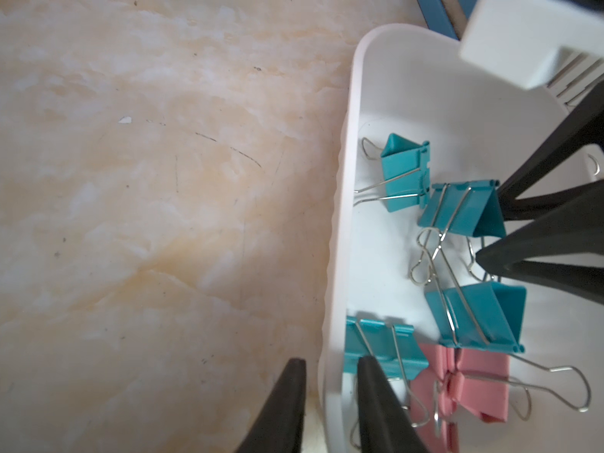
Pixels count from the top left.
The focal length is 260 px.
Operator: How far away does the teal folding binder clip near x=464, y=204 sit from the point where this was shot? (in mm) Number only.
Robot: 156
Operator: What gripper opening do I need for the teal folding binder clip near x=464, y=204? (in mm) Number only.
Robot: 30
